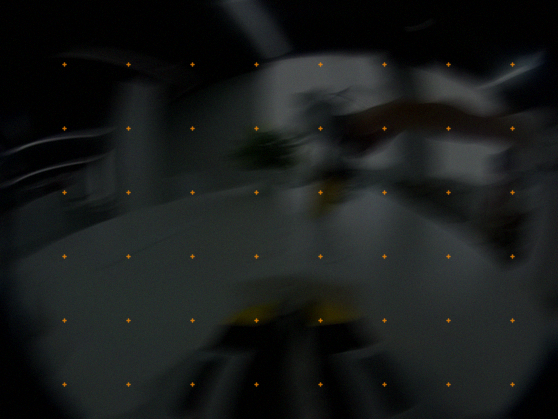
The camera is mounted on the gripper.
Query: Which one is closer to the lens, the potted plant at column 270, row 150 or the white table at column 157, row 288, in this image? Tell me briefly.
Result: The white table is nearer.
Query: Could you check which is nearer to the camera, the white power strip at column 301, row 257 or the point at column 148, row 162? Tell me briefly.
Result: The white power strip at column 301, row 257, by the look of it.
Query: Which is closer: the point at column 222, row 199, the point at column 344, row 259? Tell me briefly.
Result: The point at column 344, row 259 is closer to the camera.
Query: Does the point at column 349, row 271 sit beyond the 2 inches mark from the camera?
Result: Yes.
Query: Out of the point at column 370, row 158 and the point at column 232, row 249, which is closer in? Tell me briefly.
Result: Should be the point at column 232, row 249.
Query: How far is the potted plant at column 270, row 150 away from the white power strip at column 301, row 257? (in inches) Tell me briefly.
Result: About 33.9 inches.
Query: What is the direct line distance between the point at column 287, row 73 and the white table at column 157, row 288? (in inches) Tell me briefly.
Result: My estimate is 117.8 inches.
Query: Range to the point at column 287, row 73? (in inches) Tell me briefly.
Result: Roughly 84.7 inches.
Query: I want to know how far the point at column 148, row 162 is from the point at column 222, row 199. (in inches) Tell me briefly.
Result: ~96.2 inches
